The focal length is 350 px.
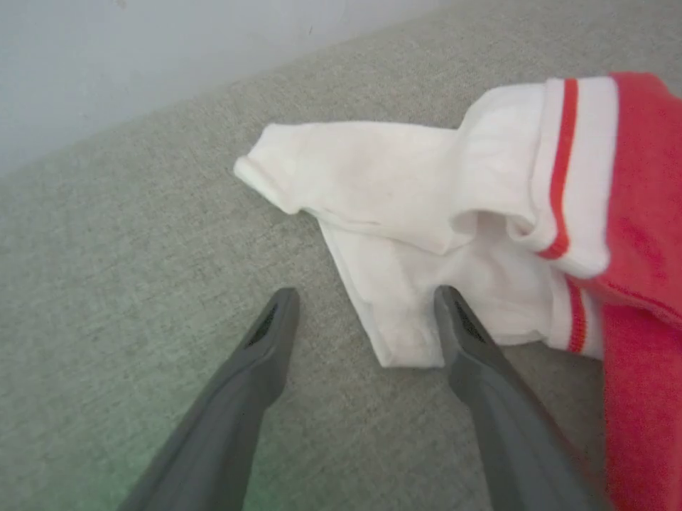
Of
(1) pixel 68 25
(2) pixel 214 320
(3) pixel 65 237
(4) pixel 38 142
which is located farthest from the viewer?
(4) pixel 38 142

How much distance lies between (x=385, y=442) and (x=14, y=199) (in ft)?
0.51

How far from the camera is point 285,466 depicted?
0.09m

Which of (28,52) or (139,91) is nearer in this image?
(28,52)

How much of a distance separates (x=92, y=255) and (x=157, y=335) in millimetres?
39

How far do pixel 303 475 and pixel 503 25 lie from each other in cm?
23.4

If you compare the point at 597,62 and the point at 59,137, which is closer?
the point at 597,62

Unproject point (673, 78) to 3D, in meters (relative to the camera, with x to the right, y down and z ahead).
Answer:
(0.174, -0.094, 0.157)

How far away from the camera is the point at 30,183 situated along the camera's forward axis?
0.14 meters

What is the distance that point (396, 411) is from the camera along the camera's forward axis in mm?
89

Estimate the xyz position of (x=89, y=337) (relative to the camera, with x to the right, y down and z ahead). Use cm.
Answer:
(-7.0, 2.3, 10.4)

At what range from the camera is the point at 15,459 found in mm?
89

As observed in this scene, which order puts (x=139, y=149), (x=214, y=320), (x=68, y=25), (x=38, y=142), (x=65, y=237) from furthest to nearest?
(x=38, y=142) > (x=68, y=25) > (x=139, y=149) > (x=65, y=237) > (x=214, y=320)

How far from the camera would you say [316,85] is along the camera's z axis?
163mm

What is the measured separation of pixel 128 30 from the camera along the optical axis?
0.709ft

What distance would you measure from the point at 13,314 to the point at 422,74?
0.18 meters

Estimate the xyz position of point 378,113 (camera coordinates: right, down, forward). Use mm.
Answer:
(16, -61, 149)

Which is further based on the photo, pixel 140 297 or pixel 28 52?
pixel 28 52

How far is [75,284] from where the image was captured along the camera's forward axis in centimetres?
11.3

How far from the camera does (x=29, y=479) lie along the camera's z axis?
8.7 cm

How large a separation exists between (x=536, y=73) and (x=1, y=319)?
230 millimetres

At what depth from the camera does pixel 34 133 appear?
243 mm

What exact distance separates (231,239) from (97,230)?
4.7 centimetres
